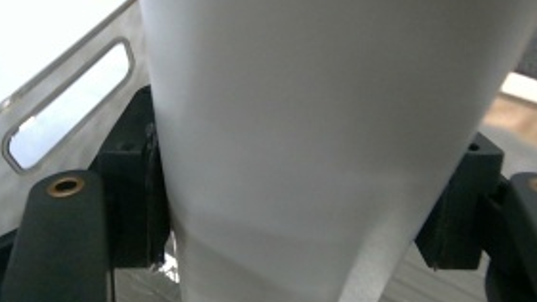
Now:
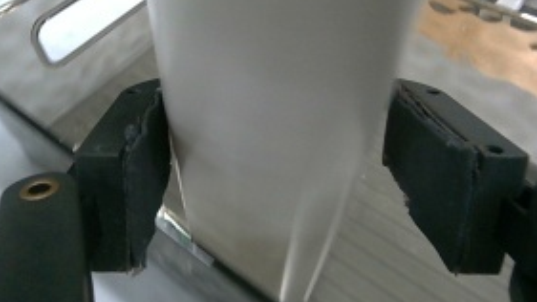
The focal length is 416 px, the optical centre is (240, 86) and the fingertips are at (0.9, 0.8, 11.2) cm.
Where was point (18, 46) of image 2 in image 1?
out of view
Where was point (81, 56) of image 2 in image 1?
[57, 154]
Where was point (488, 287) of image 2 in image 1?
out of view
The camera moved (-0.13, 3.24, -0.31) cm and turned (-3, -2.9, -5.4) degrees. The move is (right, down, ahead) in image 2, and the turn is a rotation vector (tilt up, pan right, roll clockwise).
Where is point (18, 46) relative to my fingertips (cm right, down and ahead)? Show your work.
Match in image 1: out of view, so can't triangulate
Depth by eye ≈ 18.8 cm
Right of the camera = (x - centre x) · depth / focal length = (18 - 240) · 18.8 / 416 = -10.0 cm
Down from the camera = (y - centre y) · depth / focal length = (46 - 86) · 18.8 / 416 = -1.8 cm
Offset = (right, down, depth) - fingertips = (-10.0, -1.8, 18.8) - (0.9, 0.8, 11.2) = (-10.9, -2.6, 7.6) cm
If I closed now, would that point be between the fingertips? no
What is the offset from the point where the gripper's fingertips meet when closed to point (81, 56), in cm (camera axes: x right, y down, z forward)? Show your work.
Match in image 1: (57, 154)
Lens distortion: small
Corrected for the turn = (57, 154) rotated by (3, 2.9, 5.4) degrees = (78, 115)
Shift in y = 115 - 56 = 59 px
Pixels from centre = 115 - 86 = 29 px
Depth = (focal length · move down - pixels from centre · move ahead) / shift = (416 · 3.24 - 29 · (-0.31)) / 59 = (1347.84 - (-8.99)) / 59 = 1356.83 / 59 = 23.0 cm
Right of the camera = (x - centre x) · depth / focal length = (81 - 240) · 23.0 / 416 = -8.8 cm
Down from the camera = (y - centre y) · depth / focal length = (56 - 86) · 23.0 / 416 = -1.7 cm
Offset = (right, down, depth) - fingertips = (-8.8, -1.7, 23.0) - (0.9, 0.8, 11.2) = (-9.7, -2.5, 11.8) cm
If I closed now, would that point be between the fingertips? no
